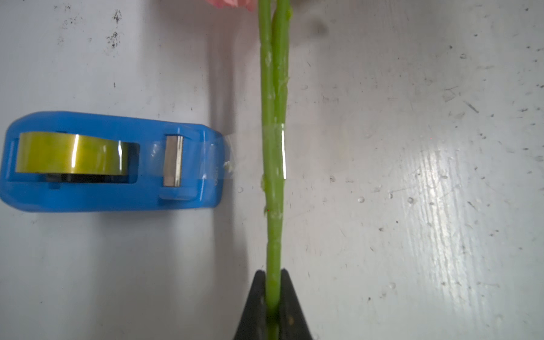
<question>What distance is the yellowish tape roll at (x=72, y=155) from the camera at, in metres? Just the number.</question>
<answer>0.099</answer>
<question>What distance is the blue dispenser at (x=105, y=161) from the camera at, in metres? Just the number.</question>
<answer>0.109</answer>
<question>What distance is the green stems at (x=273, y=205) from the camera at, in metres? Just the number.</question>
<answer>0.073</answer>
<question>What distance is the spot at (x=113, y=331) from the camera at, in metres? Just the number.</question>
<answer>0.148</answer>
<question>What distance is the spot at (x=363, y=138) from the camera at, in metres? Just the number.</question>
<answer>0.136</answer>
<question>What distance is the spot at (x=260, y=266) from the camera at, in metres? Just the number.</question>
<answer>0.138</answer>
